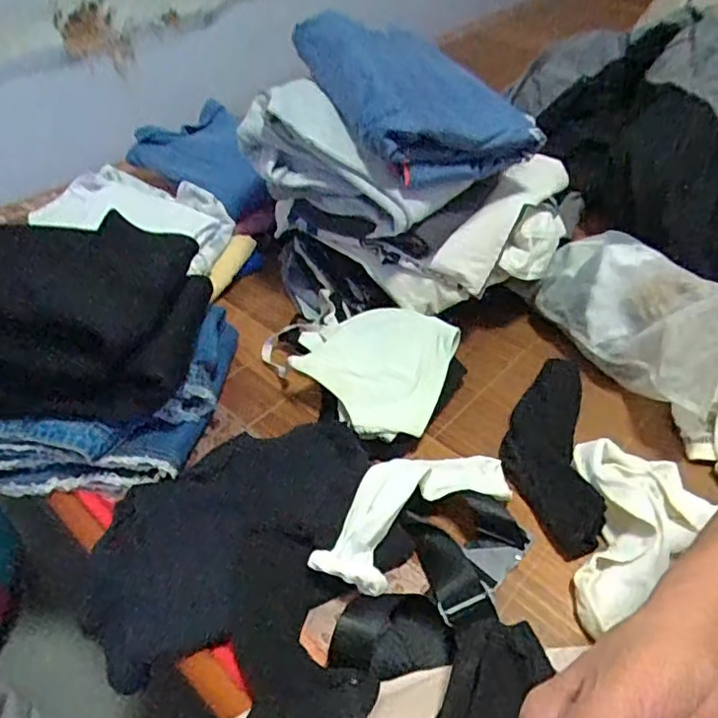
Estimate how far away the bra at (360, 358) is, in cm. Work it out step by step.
Edge pixels: (264, 342), (437, 404)
Real size ≈ 20.9 cm
Size in pixels = √((437 - 264)² + (404 - 342)²) = 184 px
Focal length ≈ 600 px
Depth = focal length · real size / size in pixels = 600 · 20.9 / 184 = 68.2 cm
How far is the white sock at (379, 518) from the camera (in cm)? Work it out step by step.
Edge pixels: (322, 572), (481, 455)
Real size ≈ 18.2 cm
Size in pixels = √((481 - 322)² + (572 - 455)²) = 197 px
Depth = focal length · real size / size in pixels = 600 · 18.2 / 197 = 55.4 cm
